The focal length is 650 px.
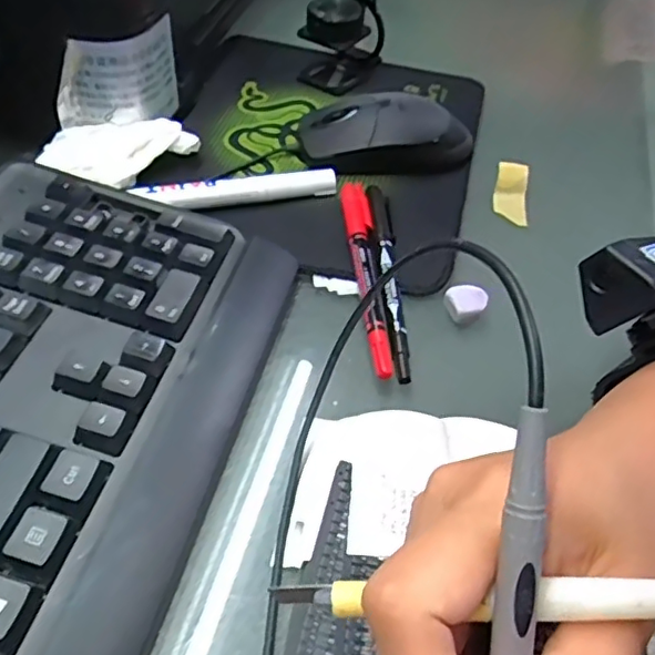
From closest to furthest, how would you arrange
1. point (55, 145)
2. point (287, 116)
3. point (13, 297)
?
1. point (13, 297)
2. point (55, 145)
3. point (287, 116)

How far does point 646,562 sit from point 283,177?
0.289 metres

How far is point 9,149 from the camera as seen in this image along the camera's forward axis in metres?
0.415

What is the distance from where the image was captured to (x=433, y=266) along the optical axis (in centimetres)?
36.0

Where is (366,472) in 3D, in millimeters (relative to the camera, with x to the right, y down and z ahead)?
(15, 56, 250)

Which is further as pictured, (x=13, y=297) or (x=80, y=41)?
(x=80, y=41)

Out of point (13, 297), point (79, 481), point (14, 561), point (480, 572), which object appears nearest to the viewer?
point (480, 572)

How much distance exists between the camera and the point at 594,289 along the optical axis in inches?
10.06

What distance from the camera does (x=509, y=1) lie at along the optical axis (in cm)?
79.9

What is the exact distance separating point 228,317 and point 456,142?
8.56 inches

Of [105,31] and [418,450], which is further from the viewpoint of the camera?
[105,31]

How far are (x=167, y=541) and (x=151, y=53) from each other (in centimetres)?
28.2

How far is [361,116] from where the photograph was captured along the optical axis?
411 millimetres

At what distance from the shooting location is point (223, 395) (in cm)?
28.8

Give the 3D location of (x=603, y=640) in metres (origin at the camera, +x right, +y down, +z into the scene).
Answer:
(0.068, 0.077, 0.158)

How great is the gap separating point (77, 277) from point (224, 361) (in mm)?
76

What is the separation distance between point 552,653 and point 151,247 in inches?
9.52

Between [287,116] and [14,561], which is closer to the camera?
[14,561]

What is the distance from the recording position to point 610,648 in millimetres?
156

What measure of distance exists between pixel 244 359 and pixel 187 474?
0.218 ft

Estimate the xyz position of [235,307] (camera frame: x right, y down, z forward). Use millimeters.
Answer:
(-45, -10, 320)

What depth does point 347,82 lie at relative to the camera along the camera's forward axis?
0.502m

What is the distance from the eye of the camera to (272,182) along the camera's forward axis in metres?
0.389
